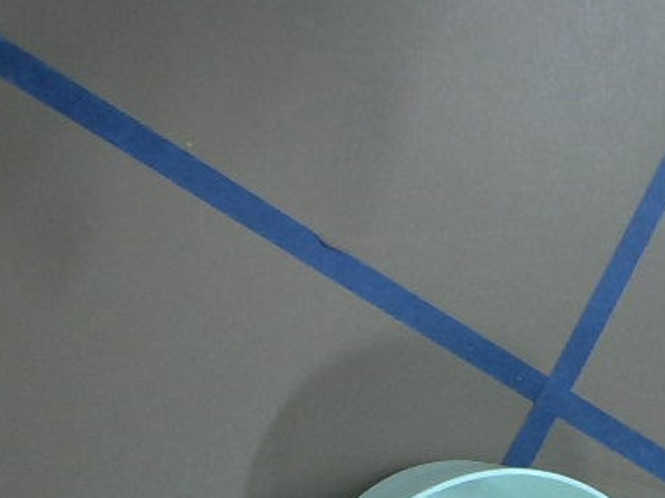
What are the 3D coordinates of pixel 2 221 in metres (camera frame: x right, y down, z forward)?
(-0.096, -0.008, 0.234)

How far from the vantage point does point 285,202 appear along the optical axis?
0.252 meters

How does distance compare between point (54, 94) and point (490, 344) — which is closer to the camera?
point (54, 94)

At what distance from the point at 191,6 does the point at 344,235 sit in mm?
85

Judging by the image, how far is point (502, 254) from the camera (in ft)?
0.884

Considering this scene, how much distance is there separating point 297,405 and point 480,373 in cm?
6.2

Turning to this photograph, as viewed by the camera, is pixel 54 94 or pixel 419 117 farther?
pixel 419 117

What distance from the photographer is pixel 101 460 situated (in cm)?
24.3

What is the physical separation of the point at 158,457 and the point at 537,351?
5.06 inches

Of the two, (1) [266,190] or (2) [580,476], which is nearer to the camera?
(1) [266,190]

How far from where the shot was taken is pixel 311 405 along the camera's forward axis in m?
0.257

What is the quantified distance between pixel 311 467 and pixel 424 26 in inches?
5.77

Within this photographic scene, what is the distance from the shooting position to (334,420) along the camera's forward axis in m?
0.259

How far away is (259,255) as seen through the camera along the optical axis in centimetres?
25.1

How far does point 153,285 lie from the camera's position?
245 millimetres

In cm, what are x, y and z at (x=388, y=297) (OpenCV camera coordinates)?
(1.8, 1.6, 26.1)

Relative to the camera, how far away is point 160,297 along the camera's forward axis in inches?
9.65

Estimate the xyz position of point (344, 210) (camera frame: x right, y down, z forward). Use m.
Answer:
(0.004, -0.012, 0.257)

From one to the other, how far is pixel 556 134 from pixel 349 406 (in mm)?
115

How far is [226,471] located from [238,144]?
10.1cm

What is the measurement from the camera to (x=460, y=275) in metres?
0.267
